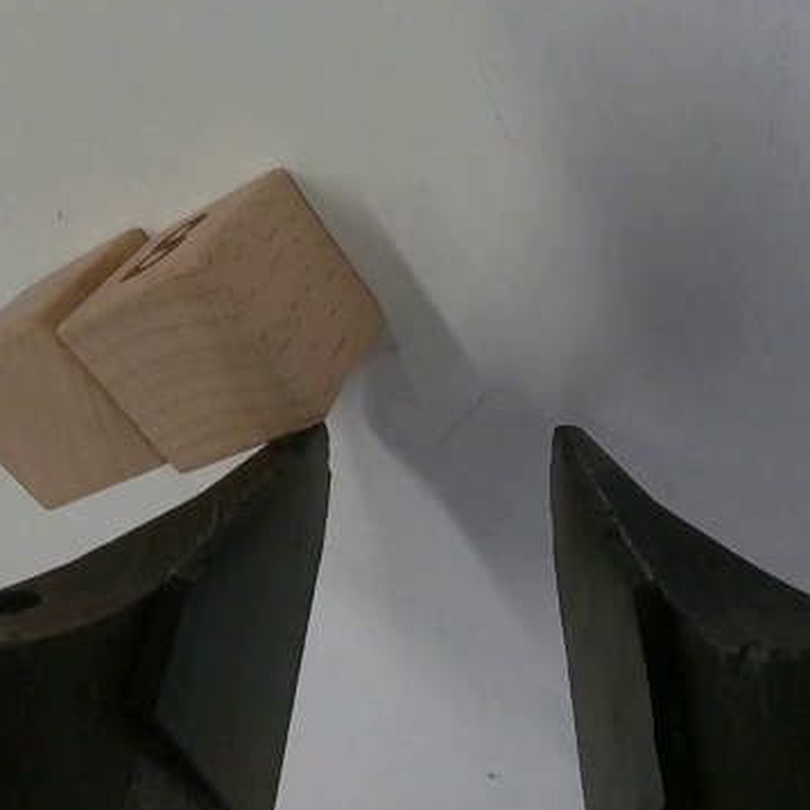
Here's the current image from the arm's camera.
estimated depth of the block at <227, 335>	12.1 centimetres
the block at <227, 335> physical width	4.0 centimetres
